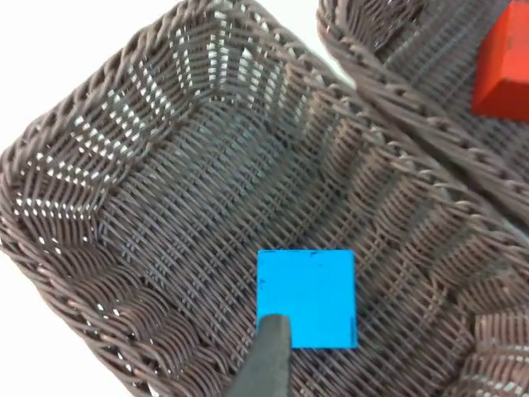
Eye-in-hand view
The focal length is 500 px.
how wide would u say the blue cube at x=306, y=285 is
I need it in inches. 1.9 inches
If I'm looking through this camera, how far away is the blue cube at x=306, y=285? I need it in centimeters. 25.6 centimeters
